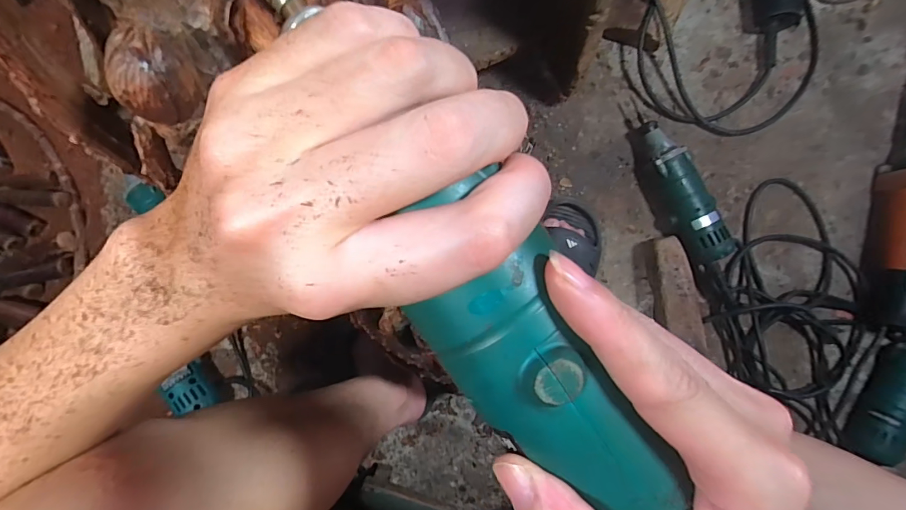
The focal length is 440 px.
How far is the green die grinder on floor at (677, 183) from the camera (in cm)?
57.8
